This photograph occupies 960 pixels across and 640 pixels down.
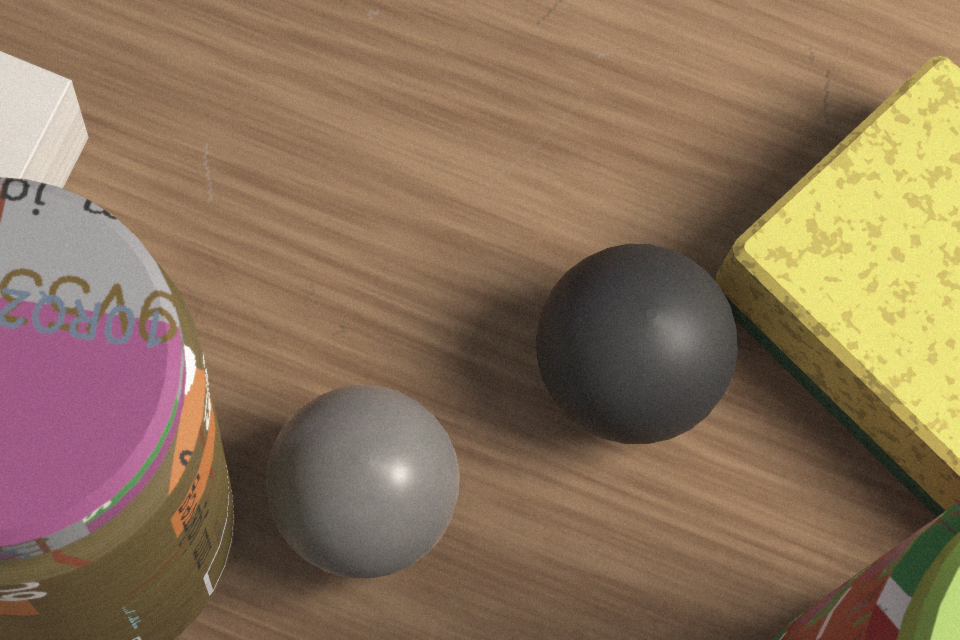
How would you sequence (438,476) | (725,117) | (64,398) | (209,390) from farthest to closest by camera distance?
(725,117), (438,476), (209,390), (64,398)

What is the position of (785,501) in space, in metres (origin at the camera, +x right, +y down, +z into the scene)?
(0.067, 0.040, 0.448)

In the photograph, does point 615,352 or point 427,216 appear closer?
point 615,352

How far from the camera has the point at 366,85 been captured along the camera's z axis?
470 millimetres

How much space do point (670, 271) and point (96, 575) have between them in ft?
0.475

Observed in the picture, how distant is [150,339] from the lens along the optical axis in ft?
1.020

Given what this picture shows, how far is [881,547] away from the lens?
44.6cm

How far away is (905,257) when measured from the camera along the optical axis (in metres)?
0.434

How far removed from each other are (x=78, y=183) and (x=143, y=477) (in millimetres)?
160

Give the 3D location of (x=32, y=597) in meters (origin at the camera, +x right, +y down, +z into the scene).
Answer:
(-0.073, 0.045, 0.331)

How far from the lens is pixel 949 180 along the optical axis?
440mm

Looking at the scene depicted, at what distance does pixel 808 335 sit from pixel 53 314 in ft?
0.595

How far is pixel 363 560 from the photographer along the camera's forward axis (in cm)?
40.9

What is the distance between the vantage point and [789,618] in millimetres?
440

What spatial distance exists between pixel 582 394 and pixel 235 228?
92 mm

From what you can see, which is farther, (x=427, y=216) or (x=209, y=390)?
(x=427, y=216)

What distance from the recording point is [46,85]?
0.429m
